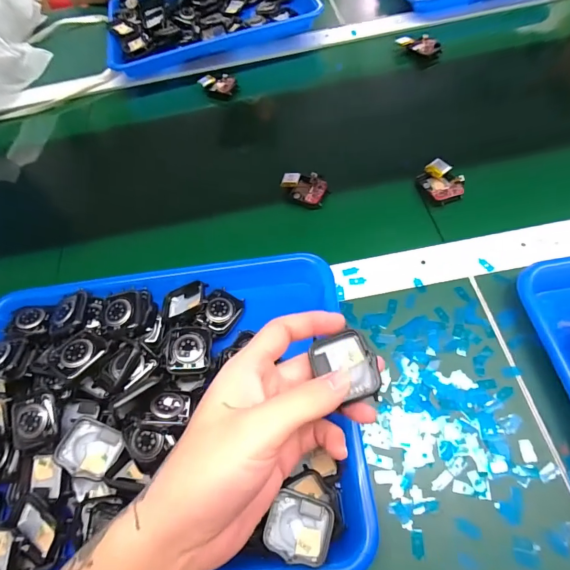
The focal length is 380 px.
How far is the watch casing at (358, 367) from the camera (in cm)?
23.8
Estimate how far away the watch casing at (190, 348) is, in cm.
32.2
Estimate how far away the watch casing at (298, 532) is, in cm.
25.2
